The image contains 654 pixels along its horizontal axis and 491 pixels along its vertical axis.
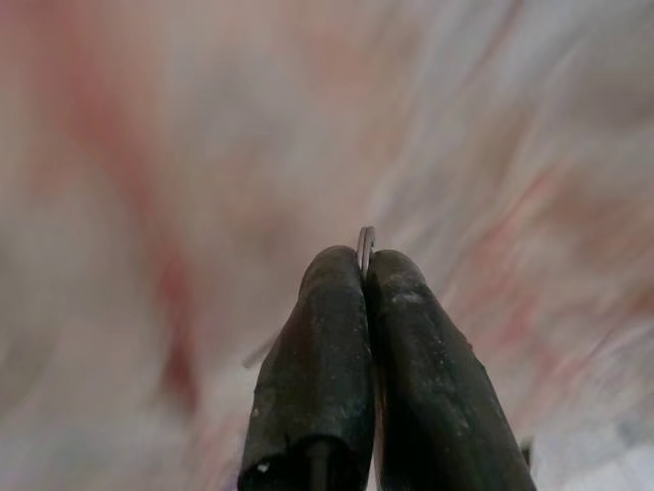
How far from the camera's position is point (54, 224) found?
135mm

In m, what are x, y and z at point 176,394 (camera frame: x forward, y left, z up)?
(0.231, 0.086, -0.086)

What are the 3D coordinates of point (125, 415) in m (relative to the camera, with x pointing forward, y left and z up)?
(0.234, 0.116, -0.100)

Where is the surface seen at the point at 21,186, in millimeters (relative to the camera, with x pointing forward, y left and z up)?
(123, 92, 17)

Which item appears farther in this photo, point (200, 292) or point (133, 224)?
point (200, 292)

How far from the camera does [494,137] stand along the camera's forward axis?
16.0 cm

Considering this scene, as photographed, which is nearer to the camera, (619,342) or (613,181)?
(613,181)

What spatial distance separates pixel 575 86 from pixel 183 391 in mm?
239

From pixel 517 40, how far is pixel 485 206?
2.92 inches

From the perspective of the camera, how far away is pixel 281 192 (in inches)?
5.91

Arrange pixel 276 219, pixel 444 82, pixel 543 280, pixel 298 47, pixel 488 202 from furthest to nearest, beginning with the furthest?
1. pixel 543 280
2. pixel 488 202
3. pixel 276 219
4. pixel 444 82
5. pixel 298 47

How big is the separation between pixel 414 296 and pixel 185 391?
0.202 meters

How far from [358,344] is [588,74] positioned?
0.149 metres

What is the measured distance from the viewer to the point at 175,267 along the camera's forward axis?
6.40 inches

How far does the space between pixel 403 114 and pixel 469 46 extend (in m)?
0.029

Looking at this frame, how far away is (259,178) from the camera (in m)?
0.143

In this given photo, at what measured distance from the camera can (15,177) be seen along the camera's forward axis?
0.394ft

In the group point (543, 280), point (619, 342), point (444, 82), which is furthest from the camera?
point (619, 342)

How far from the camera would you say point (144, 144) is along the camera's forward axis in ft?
0.407

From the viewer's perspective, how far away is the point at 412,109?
14.1 cm

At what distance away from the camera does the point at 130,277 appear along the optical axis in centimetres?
16.0

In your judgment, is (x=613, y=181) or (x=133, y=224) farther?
(x=613, y=181)

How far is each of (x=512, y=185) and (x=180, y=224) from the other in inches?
5.57
